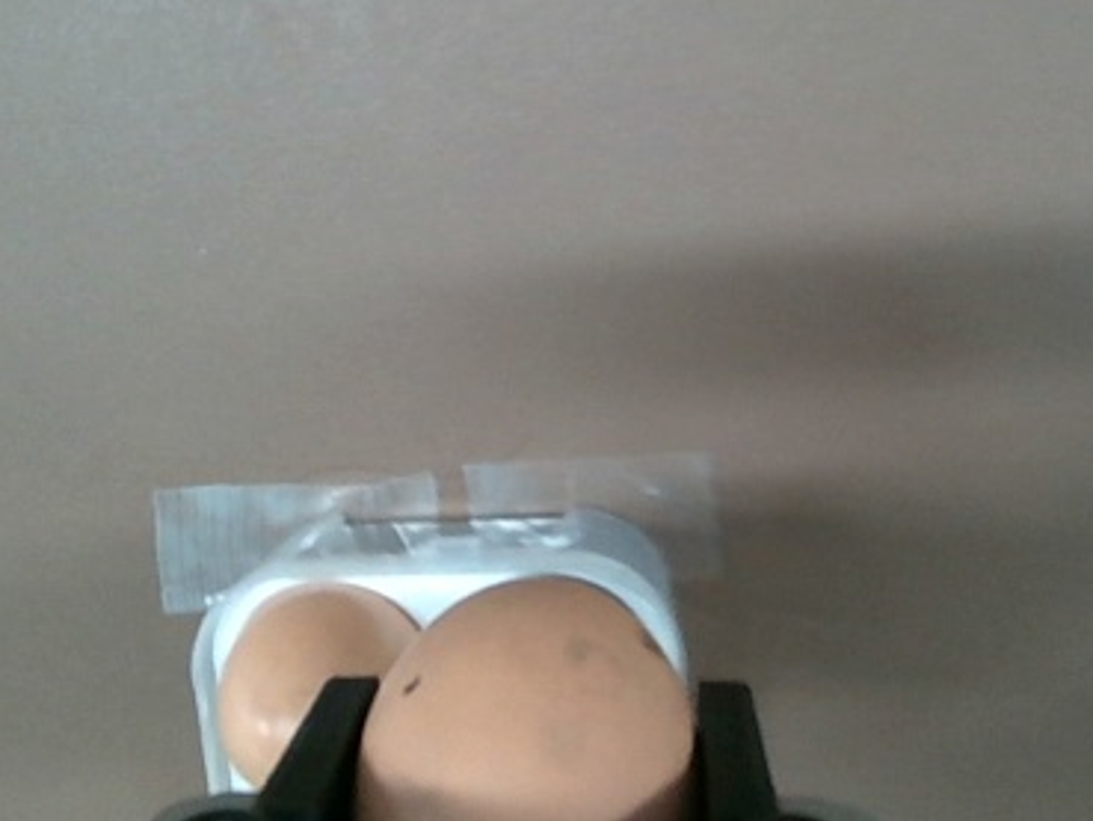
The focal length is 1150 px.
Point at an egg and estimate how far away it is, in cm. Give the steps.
Position in the image: (528, 745)
Edge pixels: (356, 807), (690, 798)
Size in pixels = √((690 − 356)² + (807 − 798)²) = 334 px
Physical size ≈ 3.9 cm
Distance from the camera = focal length × physical size / size in pixels = 1150 × 3.9 / 334 = 13.4 cm
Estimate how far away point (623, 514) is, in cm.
26.2
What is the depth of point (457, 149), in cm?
24.9
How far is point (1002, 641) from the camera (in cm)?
26.5
